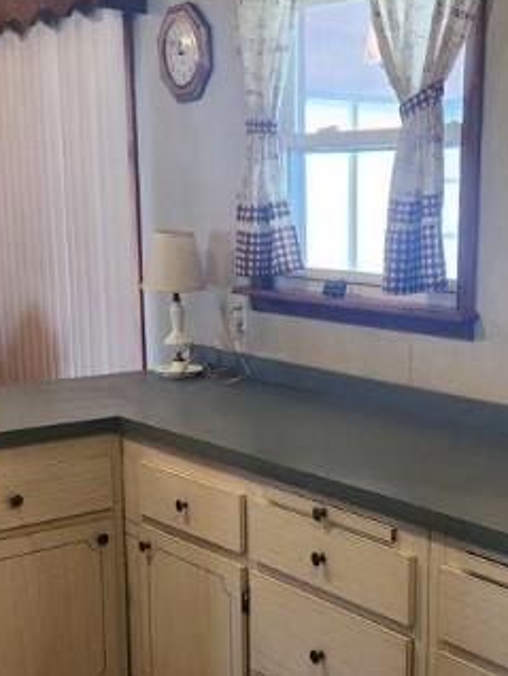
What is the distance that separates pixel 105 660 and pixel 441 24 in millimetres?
1809

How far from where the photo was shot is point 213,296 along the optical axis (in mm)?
3388

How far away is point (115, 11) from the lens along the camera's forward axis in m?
3.65

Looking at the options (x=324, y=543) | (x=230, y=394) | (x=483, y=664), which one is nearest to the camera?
(x=483, y=664)

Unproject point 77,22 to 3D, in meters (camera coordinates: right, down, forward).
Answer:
(-0.60, -1.09, 3.83)

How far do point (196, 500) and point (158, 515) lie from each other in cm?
19

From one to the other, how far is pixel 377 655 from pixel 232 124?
71.8 inches

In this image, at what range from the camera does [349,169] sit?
298cm

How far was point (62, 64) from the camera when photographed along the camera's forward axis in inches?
156

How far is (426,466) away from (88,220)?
220cm

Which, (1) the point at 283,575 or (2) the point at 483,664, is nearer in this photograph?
(2) the point at 483,664

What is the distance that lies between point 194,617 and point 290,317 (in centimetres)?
96

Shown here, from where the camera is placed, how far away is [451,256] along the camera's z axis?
258 cm

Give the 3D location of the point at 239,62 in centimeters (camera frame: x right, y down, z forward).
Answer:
(-4, -81, 319)

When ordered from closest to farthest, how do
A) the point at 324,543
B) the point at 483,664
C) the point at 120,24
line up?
the point at 483,664, the point at 324,543, the point at 120,24

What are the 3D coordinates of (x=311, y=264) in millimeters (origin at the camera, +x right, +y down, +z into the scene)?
(175, -215, 3127)

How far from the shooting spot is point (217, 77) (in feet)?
10.8

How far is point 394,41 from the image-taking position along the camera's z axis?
2555 mm

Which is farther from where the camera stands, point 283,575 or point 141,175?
point 141,175

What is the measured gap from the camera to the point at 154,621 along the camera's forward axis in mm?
2667

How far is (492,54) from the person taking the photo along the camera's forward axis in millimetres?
2414

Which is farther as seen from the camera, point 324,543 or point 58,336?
point 58,336

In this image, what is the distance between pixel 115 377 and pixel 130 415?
2.18ft
